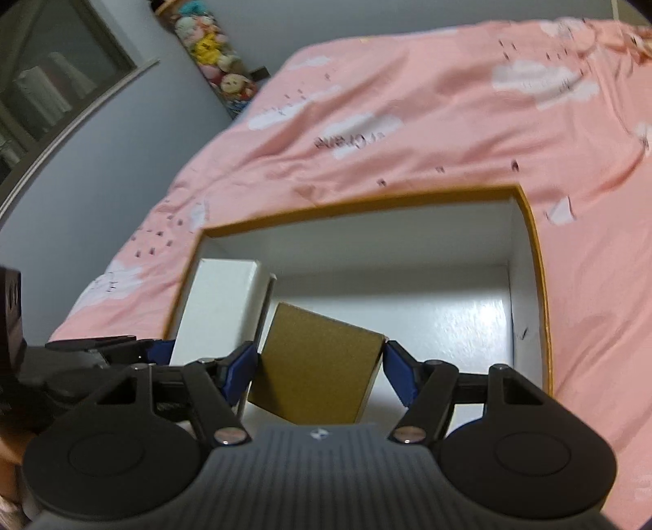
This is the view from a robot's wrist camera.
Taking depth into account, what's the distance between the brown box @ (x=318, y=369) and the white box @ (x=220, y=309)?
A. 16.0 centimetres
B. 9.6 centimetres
B.

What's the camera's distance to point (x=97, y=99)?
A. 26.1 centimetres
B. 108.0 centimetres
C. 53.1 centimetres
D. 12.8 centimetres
B.

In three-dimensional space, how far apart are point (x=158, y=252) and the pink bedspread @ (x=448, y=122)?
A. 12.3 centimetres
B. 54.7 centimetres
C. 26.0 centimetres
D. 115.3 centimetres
B.

